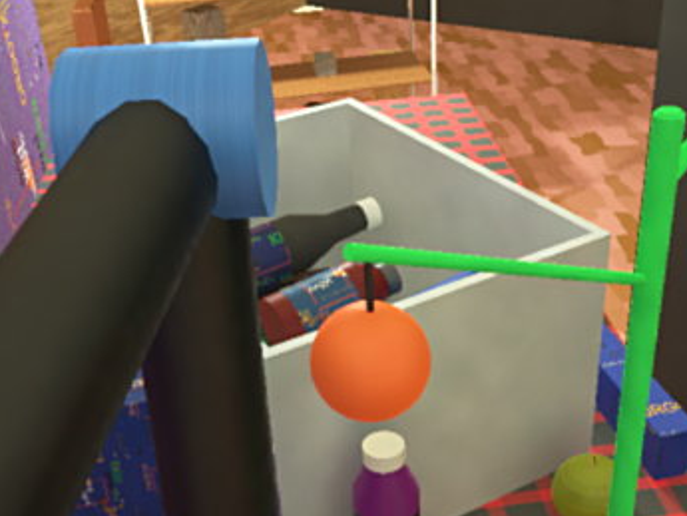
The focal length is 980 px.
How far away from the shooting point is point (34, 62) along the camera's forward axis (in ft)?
5.089

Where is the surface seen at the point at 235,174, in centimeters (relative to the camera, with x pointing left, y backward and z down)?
(4.7, -43.6, -3.6)

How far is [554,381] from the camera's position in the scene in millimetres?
796

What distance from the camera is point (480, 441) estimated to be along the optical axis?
778 millimetres

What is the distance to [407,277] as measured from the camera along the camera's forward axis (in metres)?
1.052

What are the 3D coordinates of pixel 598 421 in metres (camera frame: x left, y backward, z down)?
(-0.238, -0.903, 0.153)

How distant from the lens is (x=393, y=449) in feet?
2.218

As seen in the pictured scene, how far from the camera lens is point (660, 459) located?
81.4 centimetres

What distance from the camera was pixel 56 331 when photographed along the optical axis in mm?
313

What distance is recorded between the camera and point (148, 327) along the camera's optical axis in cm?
35.7

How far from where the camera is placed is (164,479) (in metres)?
0.514

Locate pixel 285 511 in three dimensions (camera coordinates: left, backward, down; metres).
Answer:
(0.042, -0.699, 0.184)
